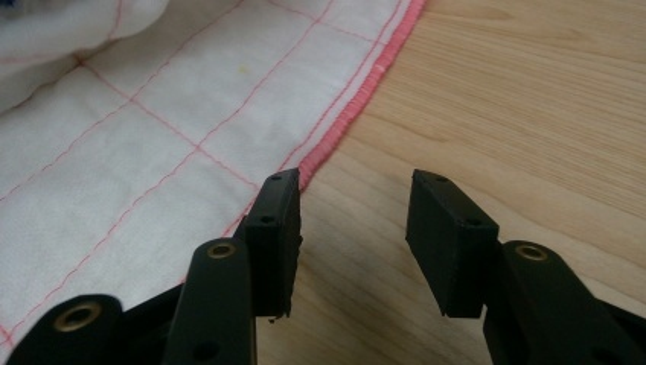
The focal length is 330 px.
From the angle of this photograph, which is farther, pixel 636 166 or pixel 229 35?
pixel 229 35

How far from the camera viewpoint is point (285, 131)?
0.14 meters

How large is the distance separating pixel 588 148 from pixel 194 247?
0.16 meters

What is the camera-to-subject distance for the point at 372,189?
0.415 feet

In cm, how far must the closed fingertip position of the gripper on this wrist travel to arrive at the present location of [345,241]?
1.3

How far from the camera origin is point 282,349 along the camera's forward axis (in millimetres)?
101

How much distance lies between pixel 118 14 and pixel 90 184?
8.2 centimetres

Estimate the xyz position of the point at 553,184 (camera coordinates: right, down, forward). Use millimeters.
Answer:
(88, 1, 124)

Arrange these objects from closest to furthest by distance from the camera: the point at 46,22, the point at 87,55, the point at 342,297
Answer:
the point at 342,297 < the point at 46,22 < the point at 87,55

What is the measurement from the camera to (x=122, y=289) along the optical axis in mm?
111

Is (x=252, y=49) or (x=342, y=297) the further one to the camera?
(x=252, y=49)

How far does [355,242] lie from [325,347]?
0.04 meters

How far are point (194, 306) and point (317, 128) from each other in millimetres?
99

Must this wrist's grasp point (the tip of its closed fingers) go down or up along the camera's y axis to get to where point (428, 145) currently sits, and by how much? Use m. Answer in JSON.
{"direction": "up", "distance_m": 0.024}

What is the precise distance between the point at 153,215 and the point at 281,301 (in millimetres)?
75

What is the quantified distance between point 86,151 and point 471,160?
16.1cm

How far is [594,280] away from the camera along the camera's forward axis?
0.11 metres

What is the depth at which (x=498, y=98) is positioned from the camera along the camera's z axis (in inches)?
5.74

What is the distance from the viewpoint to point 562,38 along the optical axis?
0.16 metres

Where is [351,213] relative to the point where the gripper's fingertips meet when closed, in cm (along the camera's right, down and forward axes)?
(0.2, 0.3, 1.0)

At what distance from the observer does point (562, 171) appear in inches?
5.00

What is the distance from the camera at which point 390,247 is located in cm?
11.5

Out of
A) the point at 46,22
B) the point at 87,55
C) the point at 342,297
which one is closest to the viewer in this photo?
the point at 342,297

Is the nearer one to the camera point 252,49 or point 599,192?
point 599,192

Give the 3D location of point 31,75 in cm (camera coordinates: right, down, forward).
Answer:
(-13.9, -5.2, 15.8)

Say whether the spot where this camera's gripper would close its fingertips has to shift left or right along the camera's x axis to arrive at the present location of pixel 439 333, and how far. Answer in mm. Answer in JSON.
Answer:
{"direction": "right", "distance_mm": 27}

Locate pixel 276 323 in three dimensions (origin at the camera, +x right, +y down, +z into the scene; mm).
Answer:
(-14, 44, 105)
